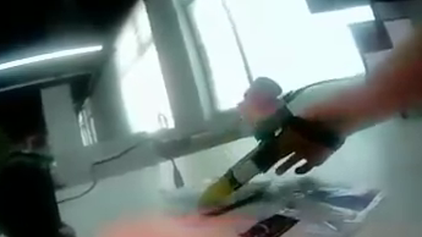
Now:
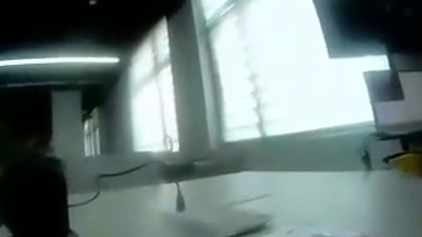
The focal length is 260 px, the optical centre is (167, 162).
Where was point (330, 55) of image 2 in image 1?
[312, 11]
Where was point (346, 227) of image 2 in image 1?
[351, 183]
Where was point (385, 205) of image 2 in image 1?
[388, 156]
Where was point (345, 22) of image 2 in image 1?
out of view
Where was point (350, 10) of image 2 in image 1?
out of view
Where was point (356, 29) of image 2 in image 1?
out of view
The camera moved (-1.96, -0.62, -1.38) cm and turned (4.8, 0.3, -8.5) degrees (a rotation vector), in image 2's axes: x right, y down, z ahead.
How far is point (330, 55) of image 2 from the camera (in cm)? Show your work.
Same point in image 1: (312, 11)
Lens distortion: too large to triangulate
Depth ≈ 84.7 cm
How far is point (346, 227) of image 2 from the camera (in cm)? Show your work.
Same point in image 1: (351, 183)
Lens distortion: too large to triangulate
Depth ≈ 30.9 cm
